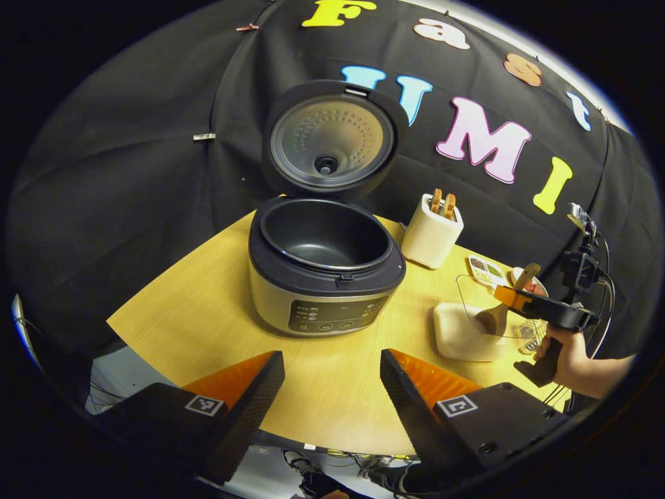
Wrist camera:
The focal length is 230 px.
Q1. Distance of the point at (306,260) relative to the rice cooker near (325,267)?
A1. 2.4 cm.

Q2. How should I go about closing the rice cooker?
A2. Push the raised lid forward and down gently until it latches, keeping fingers clear of the rim.

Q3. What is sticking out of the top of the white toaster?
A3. Two slices of toast

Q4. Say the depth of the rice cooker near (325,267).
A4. 26.2 cm.

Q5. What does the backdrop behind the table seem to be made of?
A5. Black fabric

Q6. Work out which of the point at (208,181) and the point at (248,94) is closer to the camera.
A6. The point at (248,94).

